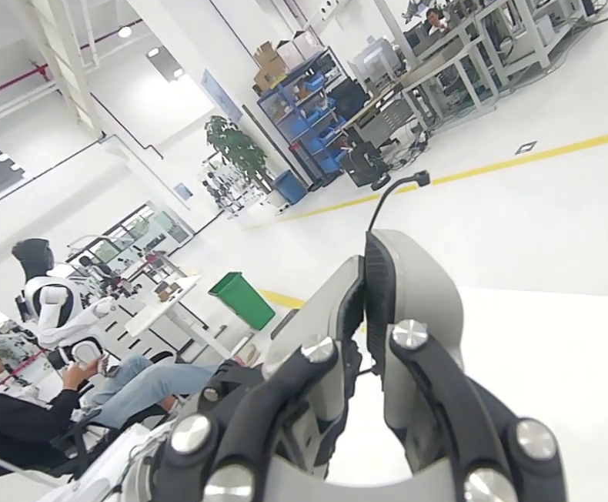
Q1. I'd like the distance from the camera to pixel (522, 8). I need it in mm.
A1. 2811

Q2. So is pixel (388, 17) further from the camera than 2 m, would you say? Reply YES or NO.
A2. YES

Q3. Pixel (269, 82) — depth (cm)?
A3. 468.5

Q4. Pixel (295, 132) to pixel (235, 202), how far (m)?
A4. 2.045

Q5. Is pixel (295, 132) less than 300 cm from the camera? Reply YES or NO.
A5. NO

